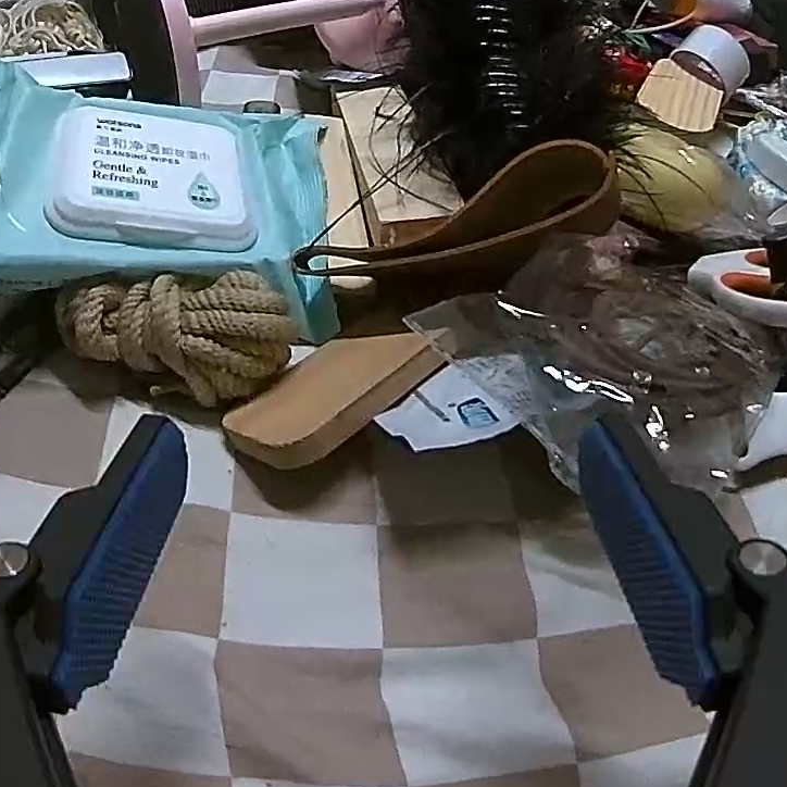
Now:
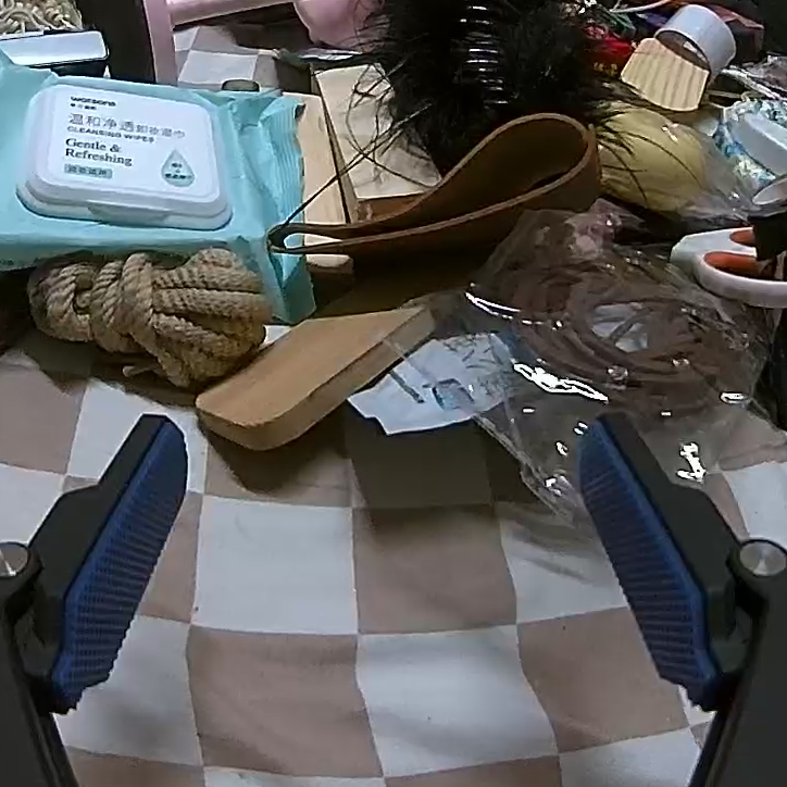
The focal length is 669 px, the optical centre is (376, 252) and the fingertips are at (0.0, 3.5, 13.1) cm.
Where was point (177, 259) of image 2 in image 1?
[204, 280]
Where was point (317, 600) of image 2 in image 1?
[344, 614]
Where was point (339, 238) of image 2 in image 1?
[363, 261]
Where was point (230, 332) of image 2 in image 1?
[258, 352]
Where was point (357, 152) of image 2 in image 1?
[380, 175]
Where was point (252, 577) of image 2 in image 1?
[280, 592]
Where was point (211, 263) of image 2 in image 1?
[238, 285]
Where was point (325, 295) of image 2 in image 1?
[349, 316]
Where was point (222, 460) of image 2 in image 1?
[249, 478]
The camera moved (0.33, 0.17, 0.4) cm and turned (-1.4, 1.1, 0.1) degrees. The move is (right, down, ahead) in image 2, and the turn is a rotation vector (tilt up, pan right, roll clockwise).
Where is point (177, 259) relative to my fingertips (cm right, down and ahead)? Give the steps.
Match in image 1: (204, 280)
Lens distortion: too large to triangulate
Depth ~ 19.8 cm
Right of the camera ~ -6.1 cm
Down from the camera ~ 0.2 cm
From the fingertips = (right, down, depth) - fingertips = (-6.1, 0.2, 19.8) - (0.0, 3.5, 13.1) = (-6.1, -3.3, 6.7) cm
Would closing now pinch that exact spot? no
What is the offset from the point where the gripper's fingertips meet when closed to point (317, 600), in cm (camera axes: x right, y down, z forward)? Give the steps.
Match in image 1: (344, 614)
Lens distortion: too large to triangulate
Depth ~ 14.4 cm
Right of the camera ~ -1.4 cm
Down from the camera ~ 8.3 cm
From the fingertips = (right, down, depth) - fingertips = (-1.4, 8.3, 14.4) - (0.0, 3.5, 13.1) = (-1.4, 4.8, 1.3) cm
Would closing now pinch that exact spot? no
